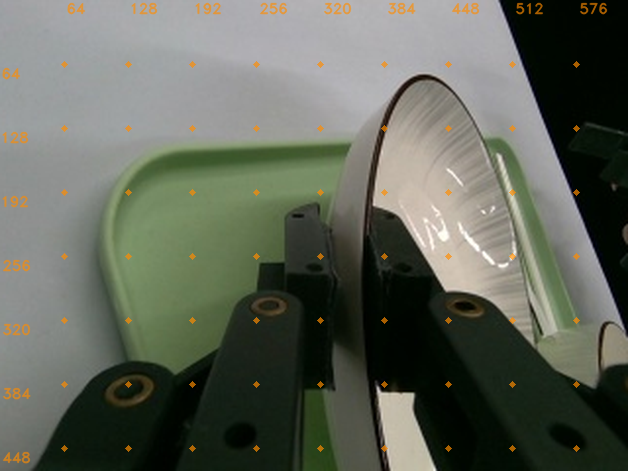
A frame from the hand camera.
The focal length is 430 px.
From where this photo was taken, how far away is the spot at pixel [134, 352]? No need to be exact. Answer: 0.12 m.
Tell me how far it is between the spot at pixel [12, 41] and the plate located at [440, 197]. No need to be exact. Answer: 0.17 m.
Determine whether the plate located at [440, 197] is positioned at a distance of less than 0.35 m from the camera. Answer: Yes.
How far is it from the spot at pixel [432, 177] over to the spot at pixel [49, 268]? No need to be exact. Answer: 0.15 m.
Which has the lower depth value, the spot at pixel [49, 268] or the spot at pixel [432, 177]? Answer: The spot at pixel [49, 268].
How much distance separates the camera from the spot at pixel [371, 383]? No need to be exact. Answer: 0.08 m.
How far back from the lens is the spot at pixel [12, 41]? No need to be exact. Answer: 0.13 m.
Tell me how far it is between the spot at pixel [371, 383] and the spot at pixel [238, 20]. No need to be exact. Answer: 0.18 m.
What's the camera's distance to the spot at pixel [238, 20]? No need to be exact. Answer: 0.20 m.
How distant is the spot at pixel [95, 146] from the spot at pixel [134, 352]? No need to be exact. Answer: 0.07 m.
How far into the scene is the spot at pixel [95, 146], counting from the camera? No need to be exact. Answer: 0.14 m.
